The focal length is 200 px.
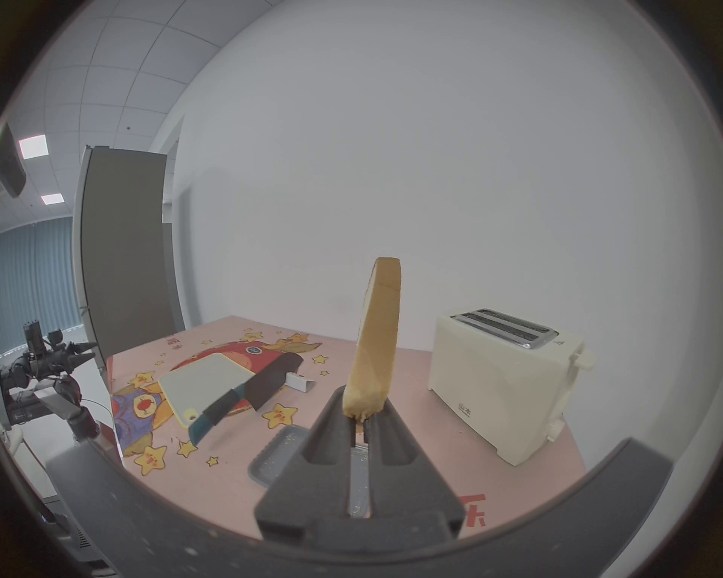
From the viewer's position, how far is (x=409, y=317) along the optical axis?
0.506 m

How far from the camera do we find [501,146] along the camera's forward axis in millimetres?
339

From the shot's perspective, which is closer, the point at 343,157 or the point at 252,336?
the point at 343,157

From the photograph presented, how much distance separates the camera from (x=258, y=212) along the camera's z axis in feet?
2.194

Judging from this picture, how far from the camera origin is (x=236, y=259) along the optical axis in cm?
76.7

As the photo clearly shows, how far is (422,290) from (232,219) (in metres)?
0.824

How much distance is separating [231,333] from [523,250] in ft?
3.087

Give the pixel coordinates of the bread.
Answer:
[375, 337]

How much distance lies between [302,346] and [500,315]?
0.507 m

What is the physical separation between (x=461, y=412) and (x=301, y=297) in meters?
0.559

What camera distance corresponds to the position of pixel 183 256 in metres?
1.040

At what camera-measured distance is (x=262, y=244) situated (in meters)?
0.683

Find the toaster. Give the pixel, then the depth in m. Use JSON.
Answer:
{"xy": [506, 389], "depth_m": 0.186}

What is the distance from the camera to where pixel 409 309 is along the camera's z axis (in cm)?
50.2

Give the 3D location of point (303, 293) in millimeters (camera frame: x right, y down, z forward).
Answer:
(-194, 19, 640)

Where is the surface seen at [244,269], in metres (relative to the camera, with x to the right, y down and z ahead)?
(-0.497, -0.077, 0.754)

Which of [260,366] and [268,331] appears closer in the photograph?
[260,366]

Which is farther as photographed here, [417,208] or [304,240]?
[304,240]

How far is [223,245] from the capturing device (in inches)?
31.35
